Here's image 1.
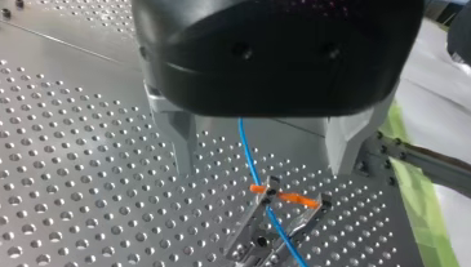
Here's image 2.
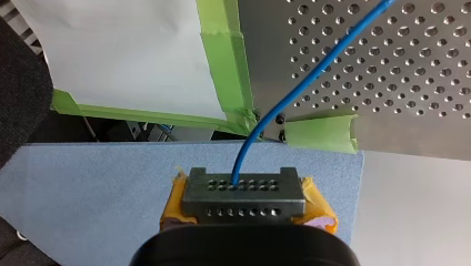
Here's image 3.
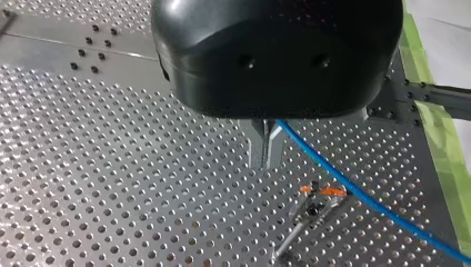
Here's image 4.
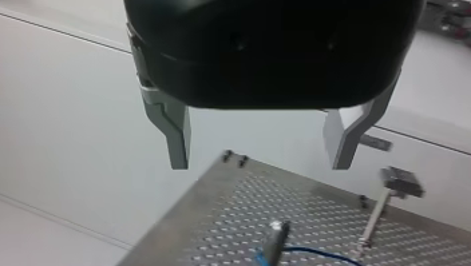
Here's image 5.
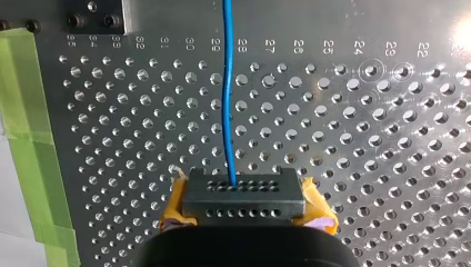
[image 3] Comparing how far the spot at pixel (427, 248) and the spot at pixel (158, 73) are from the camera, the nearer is the spot at pixel (427, 248).
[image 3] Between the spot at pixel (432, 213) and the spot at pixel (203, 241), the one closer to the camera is the spot at pixel (203, 241).
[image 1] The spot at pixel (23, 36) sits 44.5 cm from the camera.
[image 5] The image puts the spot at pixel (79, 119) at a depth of 29.4 cm.
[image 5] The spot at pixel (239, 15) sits 23.5 cm from the camera.
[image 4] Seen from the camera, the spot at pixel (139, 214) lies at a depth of 138.3 cm.
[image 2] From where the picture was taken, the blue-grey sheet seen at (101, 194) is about 54.0 cm away.
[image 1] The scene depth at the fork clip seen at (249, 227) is 19.2 cm.
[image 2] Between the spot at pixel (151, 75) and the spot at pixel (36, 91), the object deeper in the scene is the spot at pixel (36, 91).
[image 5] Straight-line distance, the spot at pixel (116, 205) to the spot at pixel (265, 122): 16.8 cm.
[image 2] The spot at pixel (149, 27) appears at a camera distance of 34.7 cm.
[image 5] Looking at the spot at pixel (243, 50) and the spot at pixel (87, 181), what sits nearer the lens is the spot at pixel (243, 50).
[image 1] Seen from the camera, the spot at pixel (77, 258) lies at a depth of 28.7 cm.
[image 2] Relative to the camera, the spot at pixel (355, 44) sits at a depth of 29.5 cm.
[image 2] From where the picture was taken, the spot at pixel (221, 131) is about 45.5 cm away.
